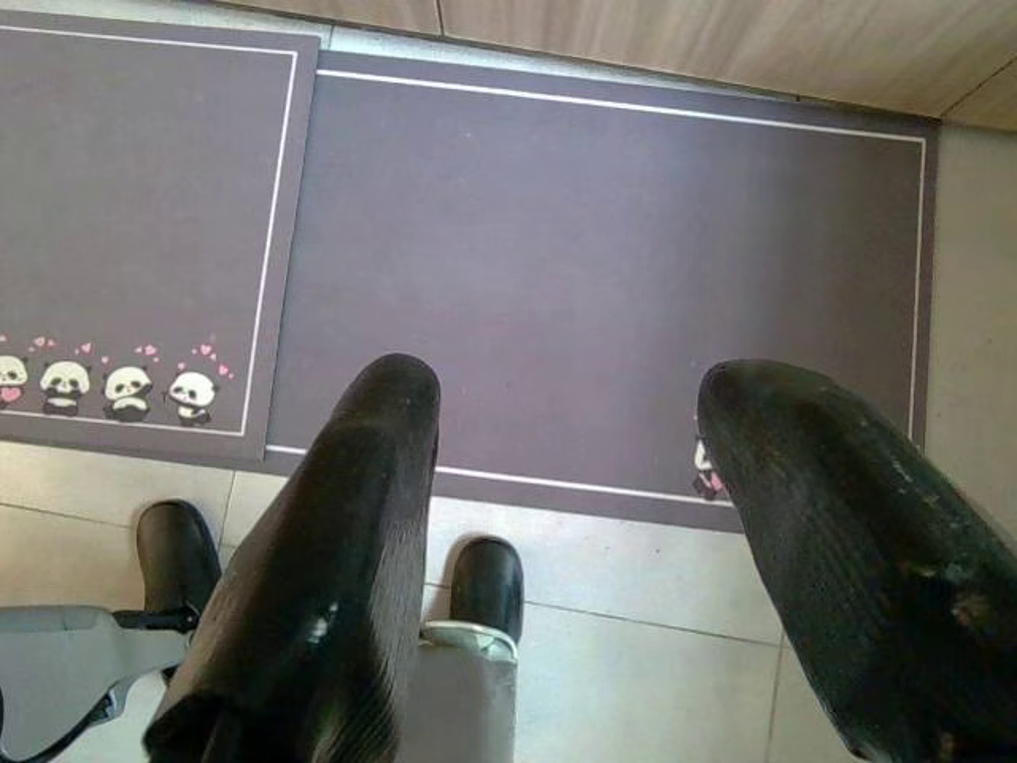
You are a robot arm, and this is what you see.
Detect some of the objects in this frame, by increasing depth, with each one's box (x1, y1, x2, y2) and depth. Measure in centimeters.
1. wooden cabinet: [440, 0, 1017, 116], 56.3 cm
2. black shoe: [137, 499, 221, 617], 59.1 cm
3. black shoe: [450, 537, 524, 644], 61.3 cm

